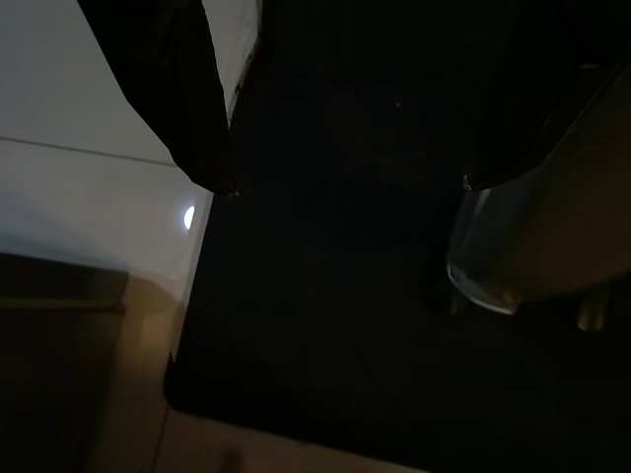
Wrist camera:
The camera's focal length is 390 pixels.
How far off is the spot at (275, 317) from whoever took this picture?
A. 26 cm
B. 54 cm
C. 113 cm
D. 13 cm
B
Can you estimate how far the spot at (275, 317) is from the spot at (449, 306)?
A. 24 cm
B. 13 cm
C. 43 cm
A
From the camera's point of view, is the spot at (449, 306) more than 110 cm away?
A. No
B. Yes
A
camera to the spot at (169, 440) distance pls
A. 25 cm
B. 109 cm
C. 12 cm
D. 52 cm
D
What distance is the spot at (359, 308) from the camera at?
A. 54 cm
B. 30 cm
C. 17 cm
A
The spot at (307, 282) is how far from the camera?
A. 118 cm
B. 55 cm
B
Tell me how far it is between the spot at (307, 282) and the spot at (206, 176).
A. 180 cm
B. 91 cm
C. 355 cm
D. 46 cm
D
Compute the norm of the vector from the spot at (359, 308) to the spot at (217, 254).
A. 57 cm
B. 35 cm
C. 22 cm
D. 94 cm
C
